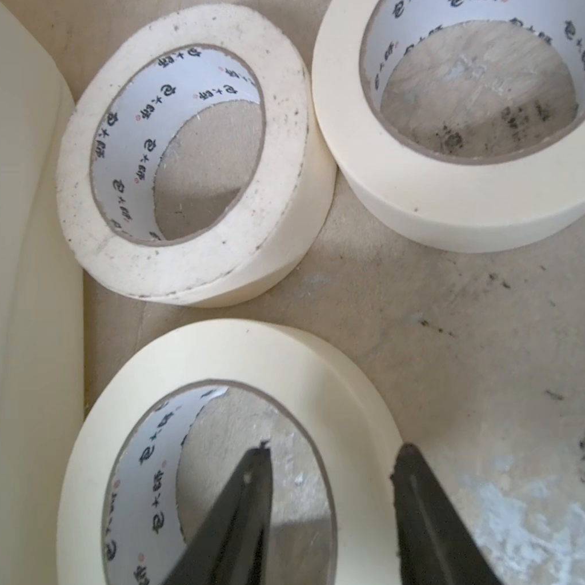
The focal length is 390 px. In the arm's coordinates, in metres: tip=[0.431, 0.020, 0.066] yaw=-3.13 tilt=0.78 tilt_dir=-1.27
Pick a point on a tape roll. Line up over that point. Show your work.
Tape roll: at (210, 55)
Spot straight below the gripper: (346, 454)
Error right in the picture ≈ -0.056 m
Error up in the picture ≈ 0.140 m
Picture right, in the arm's axes = (cos(yaw), sin(yaw)) = (cos(-3.13), sin(-3.13)) = (-1.000, -0.012)
Picture up, in the arm's axes = (-sin(yaw), cos(yaw)) = (0.012, -1.000)
Move = error right · picture right + error up · picture up = -0.056 · (-1.000, -0.012) + 0.140 · (0.012, -1.000) = (0.058, -0.139) m
Target = tip + move = (0.431, 0.020) + (0.058, -0.139) = (0.489, -0.119) m
Length of the move = √(0.058² + (-0.139)²) = 0.151 m
Lined up before moving (within 0.02 m)? 0.151 ≥ 0.02, so no
